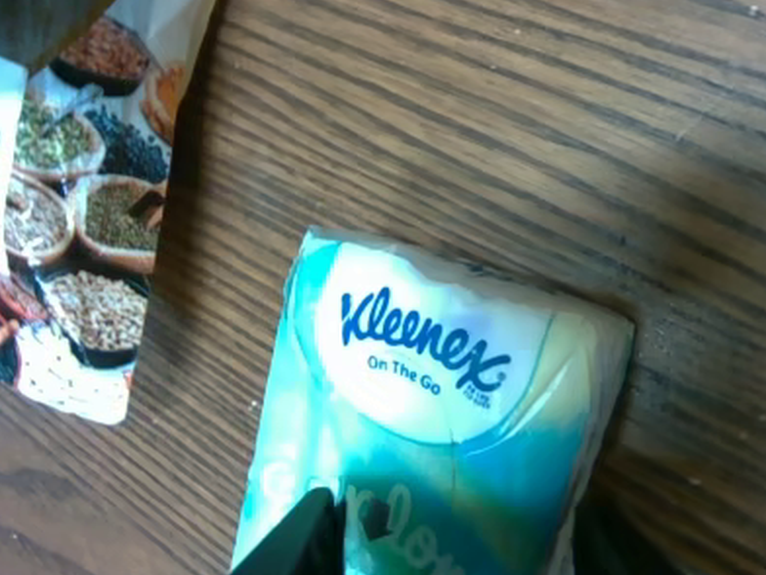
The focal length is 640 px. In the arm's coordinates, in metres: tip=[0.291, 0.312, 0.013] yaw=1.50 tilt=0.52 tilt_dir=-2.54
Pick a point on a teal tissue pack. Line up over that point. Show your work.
Teal tissue pack: pixel (450, 370)
Where the gripper would land: (475, 525)
Gap right in the picture ≈ -0.002 m
Gap up in the picture ≈ 0.024 m
Picture right, in the arm's axes = (cos(yaw), sin(yaw)) = (cos(1.50), sin(1.50)) = (0.071, 0.997)
Picture up, in the arm's axes = (-sin(yaw), cos(yaw)) = (-0.997, 0.071)
Move = gap right * picture right + gap up * picture up = -0.002 * (0.071, 0.997) + 0.024 * (-0.997, 0.071) = (-0.024, 0.000) m
New position = tip + move = (0.291, 0.312) + (-0.024, 0.000) = (0.267, 0.312) m
Length of the move = sqrt((-0.024)^2 + 0.000^2) = 0.024 m
Lined up already (within 0.02 m)? 0.024 >= 0.02, so no
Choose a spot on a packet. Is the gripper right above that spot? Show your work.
Packet: pixel (10, 198)
Where the gripper would land: (475, 525)
Gap right in the picture ≈ -0.087 m
Gap up in the picture ≈ 0.050 m
Picture right, in the arm's axes = (cos(yaw), sin(yaw)) = (cos(1.50), sin(1.50)) = (0.071, 0.997)
Picture up, in the arm's axes = (-sin(yaw), cos(yaw)) = (-0.997, 0.071)
Move = gap right * picture right + gap up * picture up = -0.087 * (0.071, 0.997) + 0.050 * (-0.997, 0.071) = (-0.056, -0.083) m
New position = tip + move = (0.291, 0.312) + (-0.056, -0.083) = (0.235, 0.229) m
Length of the move = sqrt((-0.056)^2 + (-0.083)^2) = 0.100 m
Lined up (within 0.02 m)? 0.100 >= 0.02, so no
